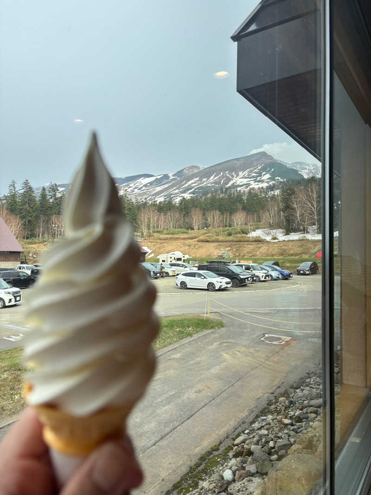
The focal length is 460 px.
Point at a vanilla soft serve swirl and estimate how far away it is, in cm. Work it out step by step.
Pixel: (91, 304)
Edge pixels: (87, 413), (95, 136)
Apparent span = √((95 − 87)² + (413 − 136)²) = 277 px
Actual span ≈ 14.3 cm
Depth = focal length × actual span / apparent span = 460 × 14.3 / 277 = 23.7 cm
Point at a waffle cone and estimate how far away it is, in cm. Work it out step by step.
Pixel: (81, 429)
Edge pixels: (42, 431), (124, 426)
Apparent span = √((124 − 42)² + (431 − 426)²) = 82 px
Actual span ≈ 4.2 cm
Depth = focal length × actual span / apparent span = 460 × 4.2 / 82 = 23.6 cm
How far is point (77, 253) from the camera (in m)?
0.240
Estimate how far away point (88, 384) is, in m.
0.235
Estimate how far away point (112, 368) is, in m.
0.237
